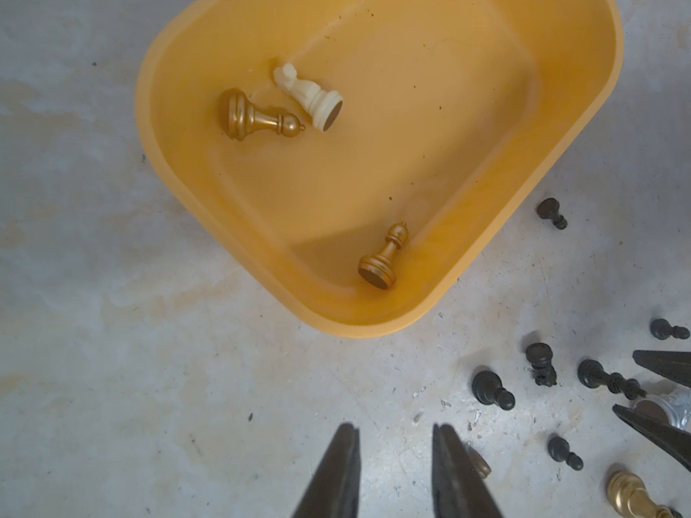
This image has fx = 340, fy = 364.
> If the black pawn located at (491, 393) must end up exactly halfway across the photo, which way does it travel, right or left?
Left
> If I drag the black pawn located at (491, 393) straight away from the gold pawn located at (630, 498), which way does it move in the image, right or left?
Left
> Which is safer from a crop that removes the bottom part of the photo, the black pawn located at (491, 393) or the gold pawn located at (630, 498)?
The black pawn
> Would it be wrong to say the gripper is to the right of the gold pawn located at (630, 498) in the wrist camera image?
Yes
